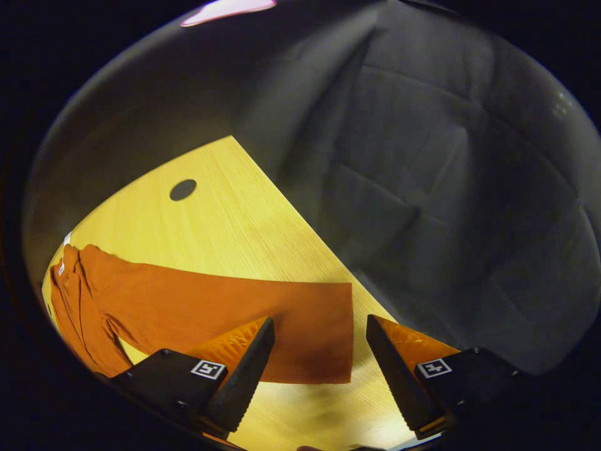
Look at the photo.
Between the table at (275,238) and the cuff at (343,326), the one more in the foreground is the cuff.
Between point (342,377) and point (452,312), the one more in the foreground is point (342,377).
Between point (357,344) and point (208,138), the one more in the foreground is point (357,344).
